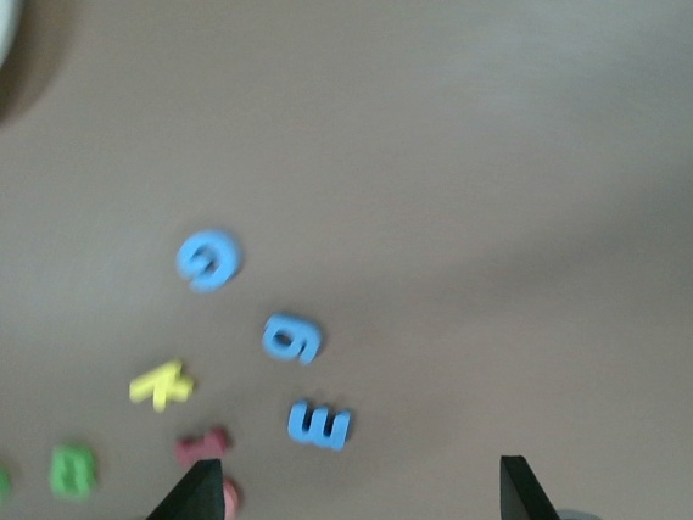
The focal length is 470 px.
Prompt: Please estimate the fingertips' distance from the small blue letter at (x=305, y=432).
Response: Approximately 14.0 cm

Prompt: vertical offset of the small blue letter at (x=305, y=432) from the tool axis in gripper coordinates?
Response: 4.2 cm down

